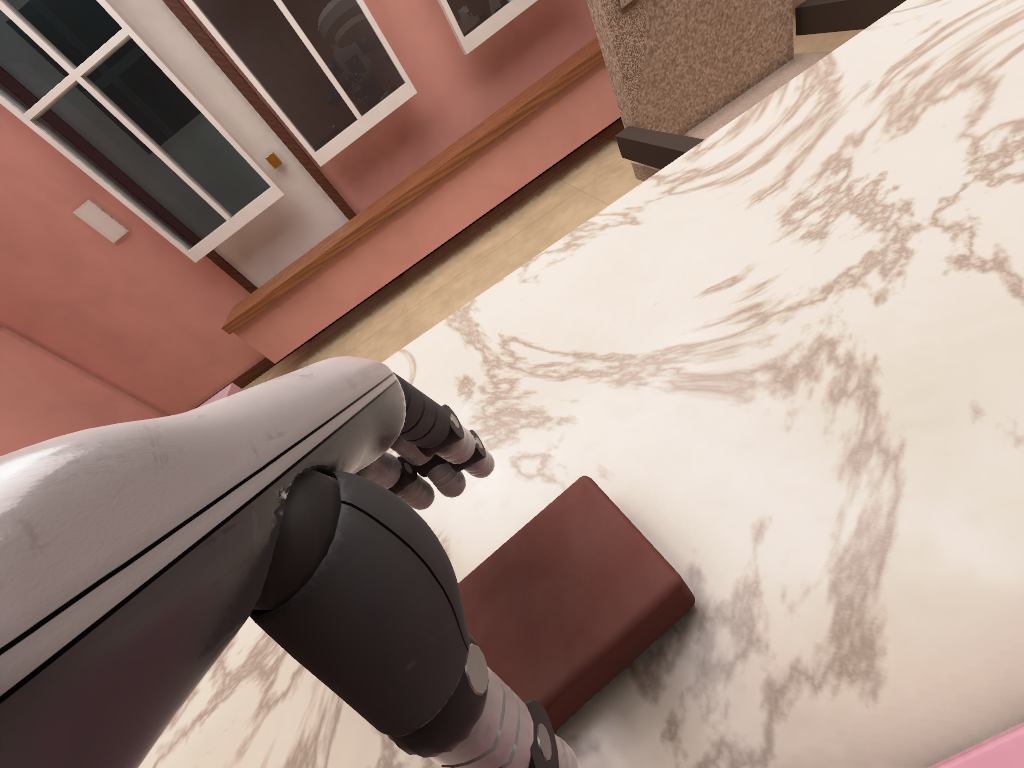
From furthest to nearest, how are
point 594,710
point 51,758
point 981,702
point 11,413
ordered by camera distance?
point 11,413 → point 594,710 → point 981,702 → point 51,758

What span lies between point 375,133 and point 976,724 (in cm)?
320.1

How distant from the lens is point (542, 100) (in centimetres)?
238.3

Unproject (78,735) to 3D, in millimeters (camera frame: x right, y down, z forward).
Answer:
(-57, 46, 53)

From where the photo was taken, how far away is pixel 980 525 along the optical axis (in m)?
0.222

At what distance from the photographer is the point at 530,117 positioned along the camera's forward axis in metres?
2.461

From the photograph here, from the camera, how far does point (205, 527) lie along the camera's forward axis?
7.1 cm

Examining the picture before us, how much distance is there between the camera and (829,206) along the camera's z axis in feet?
1.367

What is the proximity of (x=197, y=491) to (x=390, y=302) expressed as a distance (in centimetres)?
303.9

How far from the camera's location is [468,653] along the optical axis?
0.380 feet

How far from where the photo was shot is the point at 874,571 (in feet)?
0.757

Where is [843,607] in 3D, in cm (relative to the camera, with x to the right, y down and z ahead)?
(18.7, 12.6, 22.8)

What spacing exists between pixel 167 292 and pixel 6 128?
40.09 inches

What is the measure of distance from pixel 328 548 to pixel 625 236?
568mm

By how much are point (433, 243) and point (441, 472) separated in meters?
2.703

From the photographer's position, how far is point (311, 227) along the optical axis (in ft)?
9.199

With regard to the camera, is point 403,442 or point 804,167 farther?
point 804,167

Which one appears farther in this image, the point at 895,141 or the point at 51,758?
the point at 895,141

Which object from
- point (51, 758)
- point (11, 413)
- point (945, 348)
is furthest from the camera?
point (11, 413)

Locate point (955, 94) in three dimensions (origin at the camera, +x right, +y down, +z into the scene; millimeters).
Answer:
(469, -306, 428)

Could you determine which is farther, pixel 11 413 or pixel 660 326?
pixel 11 413

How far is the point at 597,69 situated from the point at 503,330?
2.633 meters

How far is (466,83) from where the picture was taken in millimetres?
2599
